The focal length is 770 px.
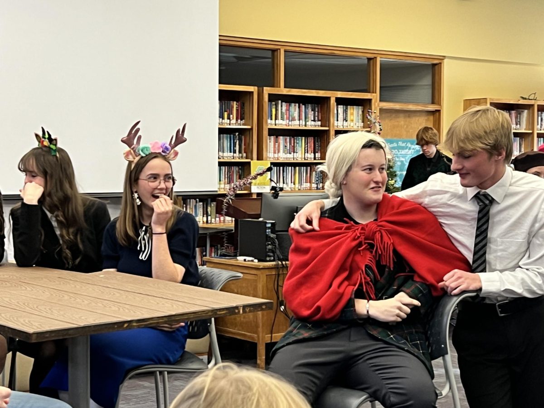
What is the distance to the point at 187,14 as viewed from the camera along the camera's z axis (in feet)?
21.4

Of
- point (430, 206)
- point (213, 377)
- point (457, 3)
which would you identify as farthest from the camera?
point (457, 3)

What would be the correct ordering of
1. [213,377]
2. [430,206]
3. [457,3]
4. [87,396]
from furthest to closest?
[457,3] → [430,206] → [87,396] → [213,377]

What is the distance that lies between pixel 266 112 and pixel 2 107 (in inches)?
107

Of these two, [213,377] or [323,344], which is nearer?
[213,377]

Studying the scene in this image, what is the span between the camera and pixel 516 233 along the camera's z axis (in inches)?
98.8

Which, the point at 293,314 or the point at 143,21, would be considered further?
the point at 143,21

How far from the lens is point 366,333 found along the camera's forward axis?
2.53 m

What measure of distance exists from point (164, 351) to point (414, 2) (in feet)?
22.4

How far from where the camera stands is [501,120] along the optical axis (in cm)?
248

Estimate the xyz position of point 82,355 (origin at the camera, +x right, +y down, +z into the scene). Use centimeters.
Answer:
(-56, 45, 228)

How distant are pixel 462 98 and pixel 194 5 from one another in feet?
12.7

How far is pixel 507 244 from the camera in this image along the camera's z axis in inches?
99.6

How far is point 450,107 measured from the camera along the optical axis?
9000 mm

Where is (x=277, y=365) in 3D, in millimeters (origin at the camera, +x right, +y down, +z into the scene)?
(18, 525, 2512)

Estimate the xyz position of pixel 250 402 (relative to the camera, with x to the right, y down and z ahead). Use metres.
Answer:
(-0.02, 0.21, 0.83)

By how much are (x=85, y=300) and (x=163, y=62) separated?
14.3ft

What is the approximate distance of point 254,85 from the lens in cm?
782

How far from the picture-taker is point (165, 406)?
3.29 m

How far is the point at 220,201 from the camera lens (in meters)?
6.43

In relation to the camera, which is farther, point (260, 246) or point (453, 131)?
point (260, 246)

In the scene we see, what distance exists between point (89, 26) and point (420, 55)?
409cm

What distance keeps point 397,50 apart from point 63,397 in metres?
6.61
